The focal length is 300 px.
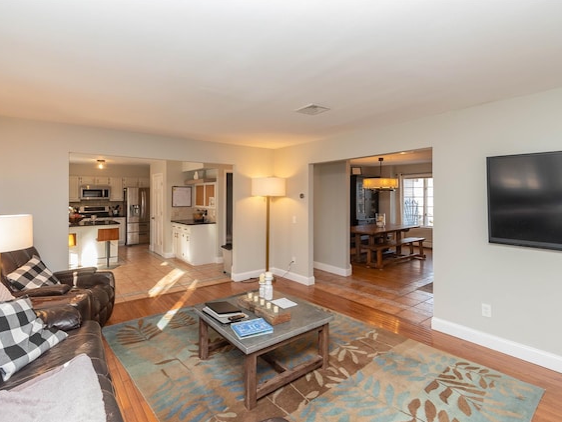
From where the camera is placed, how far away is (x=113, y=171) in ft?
28.9

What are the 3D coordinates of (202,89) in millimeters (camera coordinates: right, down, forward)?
(-697, -1067, 2582)

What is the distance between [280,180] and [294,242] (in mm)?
1157

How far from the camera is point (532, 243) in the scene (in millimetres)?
2716

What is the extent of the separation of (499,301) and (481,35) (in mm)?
2455

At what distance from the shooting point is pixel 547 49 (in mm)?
1955

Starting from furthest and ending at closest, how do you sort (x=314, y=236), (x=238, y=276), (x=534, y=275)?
1. (x=314, y=236)
2. (x=238, y=276)
3. (x=534, y=275)

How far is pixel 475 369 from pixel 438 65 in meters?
2.51

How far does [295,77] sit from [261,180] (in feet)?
9.30

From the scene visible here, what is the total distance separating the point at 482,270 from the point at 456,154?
48.6 inches

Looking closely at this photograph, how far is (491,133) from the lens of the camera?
298cm

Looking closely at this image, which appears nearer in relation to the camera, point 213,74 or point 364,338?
point 213,74

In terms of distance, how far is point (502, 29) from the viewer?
67.4 inches

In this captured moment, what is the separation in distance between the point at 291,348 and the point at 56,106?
341cm

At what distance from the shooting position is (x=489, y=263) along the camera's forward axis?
3.02m

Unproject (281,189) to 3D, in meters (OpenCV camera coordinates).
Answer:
(0.01, -0.38, 5.18)

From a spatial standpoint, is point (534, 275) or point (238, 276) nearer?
point (534, 275)

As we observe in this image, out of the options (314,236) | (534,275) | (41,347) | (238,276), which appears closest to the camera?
(41,347)

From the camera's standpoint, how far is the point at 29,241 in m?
2.48

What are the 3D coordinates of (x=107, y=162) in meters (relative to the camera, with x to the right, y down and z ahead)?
(-4.74, -1.32, 7.94)

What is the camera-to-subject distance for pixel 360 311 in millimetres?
3885

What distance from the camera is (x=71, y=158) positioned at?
286 inches

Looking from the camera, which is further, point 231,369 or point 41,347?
point 231,369
